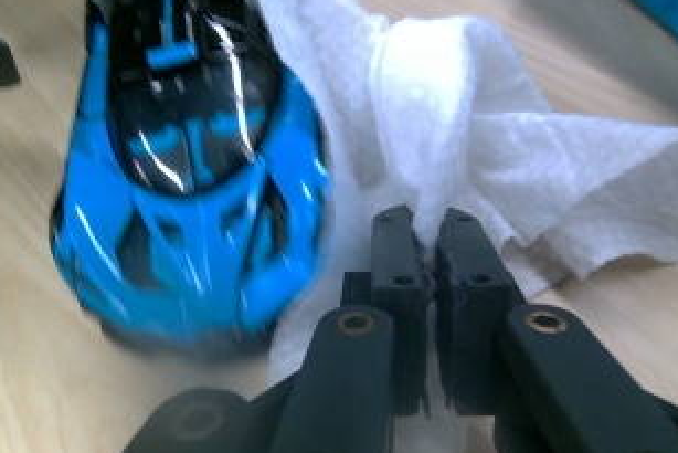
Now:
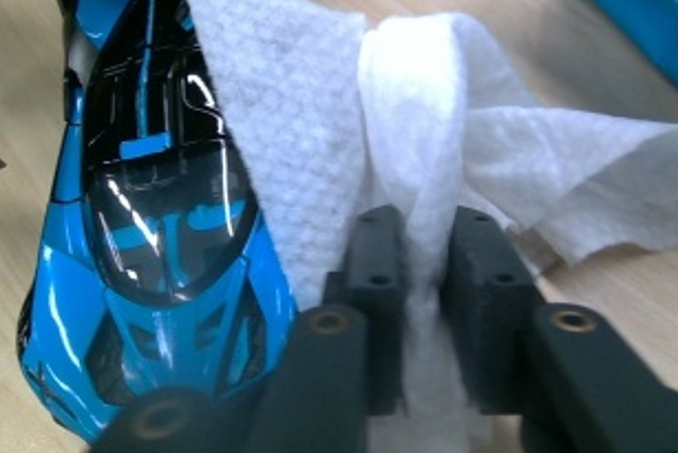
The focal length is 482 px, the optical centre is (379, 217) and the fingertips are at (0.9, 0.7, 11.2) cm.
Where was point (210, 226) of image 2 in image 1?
[231, 130]
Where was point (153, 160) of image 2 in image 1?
[177, 71]
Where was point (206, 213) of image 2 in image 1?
[226, 118]
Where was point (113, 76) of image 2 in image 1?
out of view
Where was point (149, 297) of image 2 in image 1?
[173, 194]
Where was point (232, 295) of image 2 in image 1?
[255, 191]
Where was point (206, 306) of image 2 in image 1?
[229, 202]
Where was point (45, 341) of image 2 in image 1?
[75, 233]
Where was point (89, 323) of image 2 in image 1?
[117, 217]
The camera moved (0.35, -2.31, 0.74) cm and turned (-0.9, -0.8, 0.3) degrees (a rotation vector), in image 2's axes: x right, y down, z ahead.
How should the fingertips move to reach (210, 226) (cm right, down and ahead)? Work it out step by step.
Same point in image 1: (231, 130)
Lens distortion: small
With the camera's turn undone = (231, 130) rotated by (0.9, 0.8, -0.3) degrees = (237, 123)
Shift in y = 123 − 226 = -103 px
Pixels from centre = 123 − 217 = -94 px
Depth = (focal length × move down − pixels from centre × move ahead) ÷ shift = (482 × (-2.31) − (-94) × 0.74) ÷ (-103) = (-1113.42 − (-69.56)) ÷ (-103) = -1043.86 ÷ (-103) = 10.1 cm
Right of the camera = (x − centre x) × depth ÷ focal length = (210 − 379) × 10.1 ÷ 482 = -3.5 cm
Down from the camera = (y − centre y) × depth ÷ focal length = (226 − 217) × 10.1 ÷ 482 = 0.2 cm
From the fingertips = (right, down, depth) − fingertips = (-3.5, 0.2, 10.1) − (0.9, 0.7, 11.2) = (-4.4, -0.5, -1.1) cm
Between the fingers? maybe
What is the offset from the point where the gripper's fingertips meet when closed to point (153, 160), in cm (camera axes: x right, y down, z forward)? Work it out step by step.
Same point in image 1: (177, 71)
Lens distortion: small
With the camera's turn undone = (177, 71) rotated by (0.9, 0.8, -0.3) degrees = (183, 65)
Shift in y = 65 − 160 = -95 px
Pixels from centre = 65 − 217 = -152 px
Depth = (focal length × move down − pixels from centre × move ahead) ÷ shift = (482 × (-2.31) − (-152) × 0.74) ÷ (-95) = (-1113.42 − (-112.48)) ÷ (-95) = -1000.94 ÷ (-95) = 10.5 cm
Right of the camera = (x − centre x) × depth ÷ focal length = (153 − 379) × 10.5 ÷ 482 = -4.9 cm
Down from the camera = (y − centre y) × depth ÷ focal length = (160 − 217) × 10.5 ÷ 482 = -1.2 cm
From the fingertips = (right, down, depth) − fingertips = (-4.9, -1.2, 10.5) − (0.9, 0.7, 11.2) = (-5.8, -1.9, -0.7) cm
Between the fingers? no
